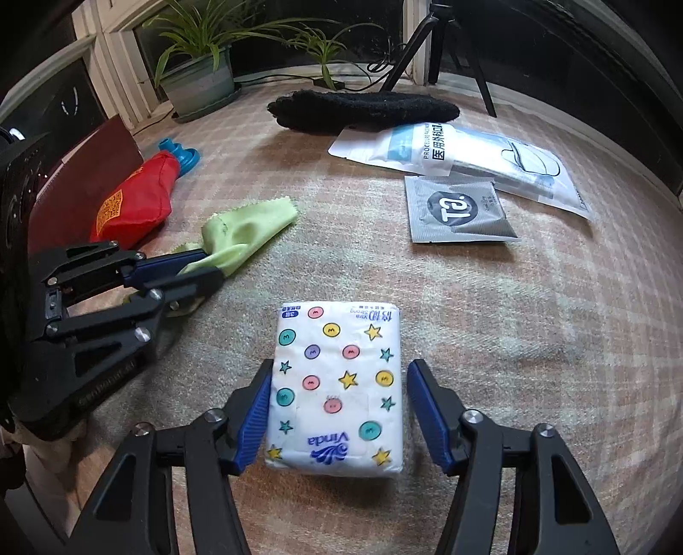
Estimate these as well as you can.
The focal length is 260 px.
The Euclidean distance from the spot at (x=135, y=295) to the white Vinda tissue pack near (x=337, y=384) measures 112 millimetres.
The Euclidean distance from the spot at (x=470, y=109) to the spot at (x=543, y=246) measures 270 millimetres.
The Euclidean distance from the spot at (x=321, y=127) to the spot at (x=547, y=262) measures 239 millimetres.
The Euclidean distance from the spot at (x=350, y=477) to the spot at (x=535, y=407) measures 103 millimetres.
